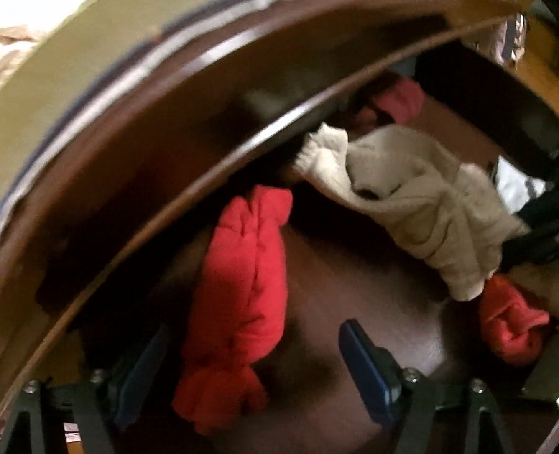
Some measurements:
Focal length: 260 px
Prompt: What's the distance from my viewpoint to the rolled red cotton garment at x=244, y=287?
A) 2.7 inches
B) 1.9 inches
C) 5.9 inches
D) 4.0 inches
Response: C) 5.9 inches

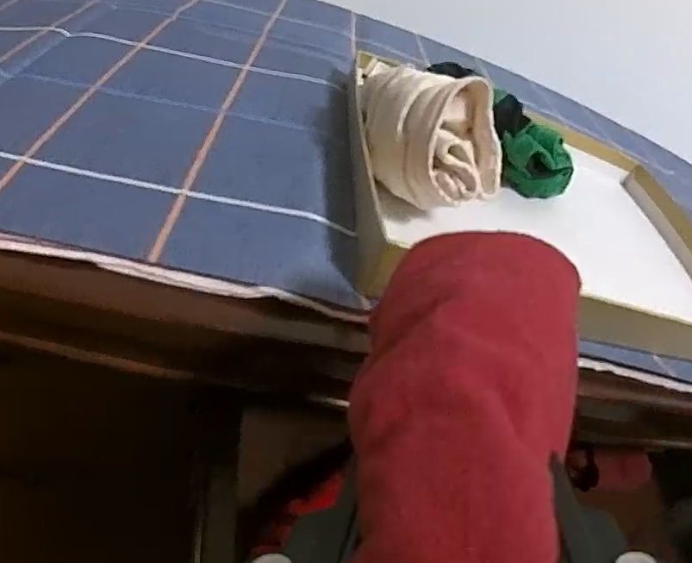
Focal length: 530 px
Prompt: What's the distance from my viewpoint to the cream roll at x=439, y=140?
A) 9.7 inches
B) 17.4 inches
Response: A) 9.7 inches

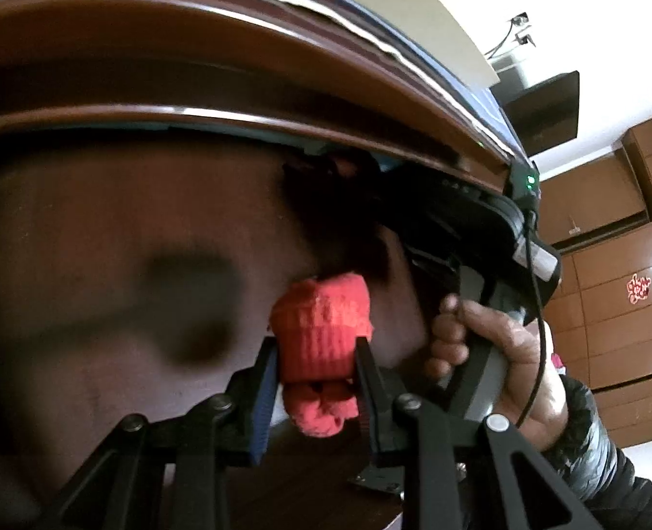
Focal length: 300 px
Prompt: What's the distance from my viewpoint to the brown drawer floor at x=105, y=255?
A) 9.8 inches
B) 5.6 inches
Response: B) 5.6 inches

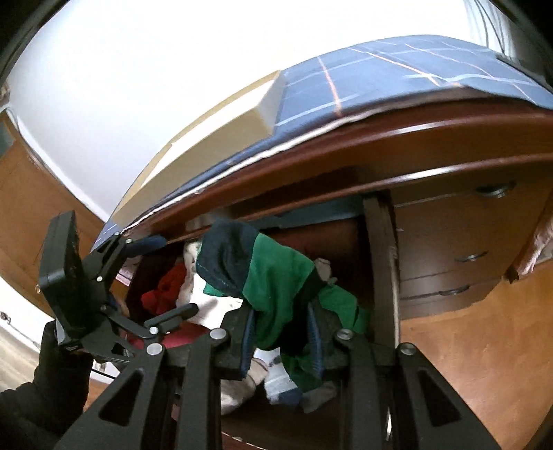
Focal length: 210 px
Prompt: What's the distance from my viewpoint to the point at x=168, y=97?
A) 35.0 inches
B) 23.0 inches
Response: B) 23.0 inches

